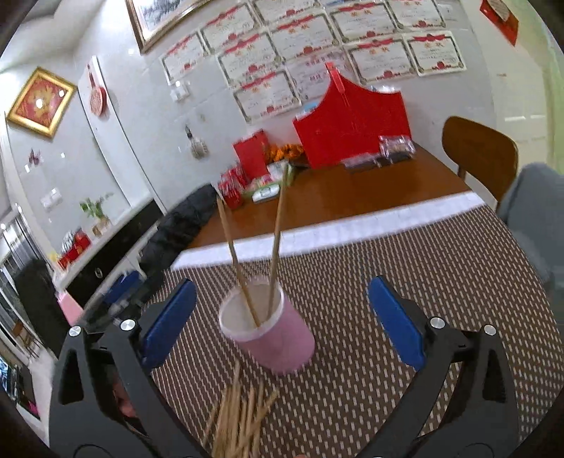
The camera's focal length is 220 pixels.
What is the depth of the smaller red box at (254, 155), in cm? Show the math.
True span ~ 11.7 cm
Opposite edges: (240, 161), (266, 151)
Apparent span = sqrt((266 - 240)**2 + (161 - 151)**2) = 28 px
Distance = focal length * true span / apparent span = 220 * 11.7 / 28 = 91.9 cm
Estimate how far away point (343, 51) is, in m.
0.668
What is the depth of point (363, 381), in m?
0.180
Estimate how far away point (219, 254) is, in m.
0.537
